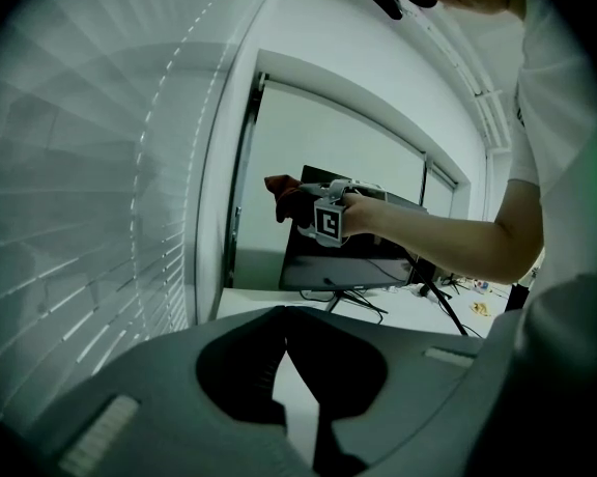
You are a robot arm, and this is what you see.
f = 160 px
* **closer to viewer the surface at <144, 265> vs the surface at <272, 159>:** the surface at <144, 265>
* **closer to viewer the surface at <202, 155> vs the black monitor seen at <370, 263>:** the surface at <202, 155>
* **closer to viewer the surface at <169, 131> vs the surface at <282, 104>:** the surface at <169, 131>
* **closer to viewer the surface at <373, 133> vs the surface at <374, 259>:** the surface at <374, 259>
